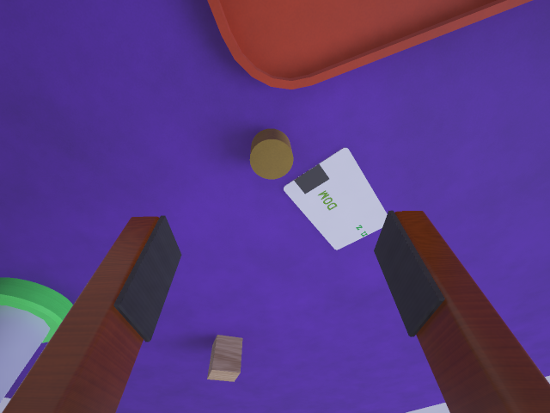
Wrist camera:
1. How far is the block at column 225, row 359 from me, looking through this camera?
A: 28.8 cm B: 58.3 cm
A
2. You're trying to reach the block at column 225, row 359. Move left or right?
A: left B: right
A
3. What's the fingertip-to-target distance if the target is the card at column 338, row 200?
A: 16.9 cm B: 10.2 cm
B
4. Sideways distance, fingertips to the cap at column 271, row 154?
left 0.3 cm
5. Tell me how far the end effector's fingertips are from the surface at column 222, row 44.
A: 4.8 cm B: 10.4 cm
B
6. Do you need to move left to be aligned with the surface at column 406, row 1?
A: No B: Yes
A
7. Is the closest approach of the TCP's axis to the surface at column 296, row 30 within 3 cm?
A: No B: Yes
A
